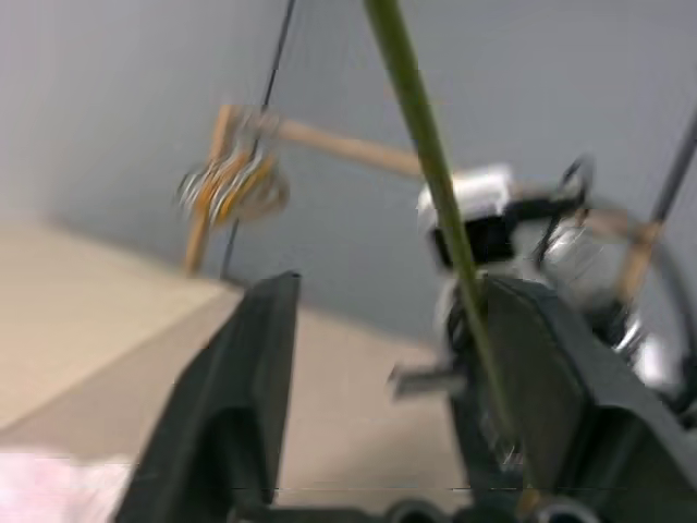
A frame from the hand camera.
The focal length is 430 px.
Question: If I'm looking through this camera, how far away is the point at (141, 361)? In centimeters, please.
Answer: Approximately 42.9 cm.

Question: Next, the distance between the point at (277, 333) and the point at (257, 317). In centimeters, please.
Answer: They're about 0.5 cm apart.

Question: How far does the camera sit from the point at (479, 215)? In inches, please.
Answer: About 8.6 in from the camera.

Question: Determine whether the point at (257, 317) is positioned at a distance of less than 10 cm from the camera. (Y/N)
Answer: Y

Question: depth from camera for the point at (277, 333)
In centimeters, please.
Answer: Approximately 7.3 cm.

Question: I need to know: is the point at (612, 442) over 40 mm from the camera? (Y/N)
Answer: Y

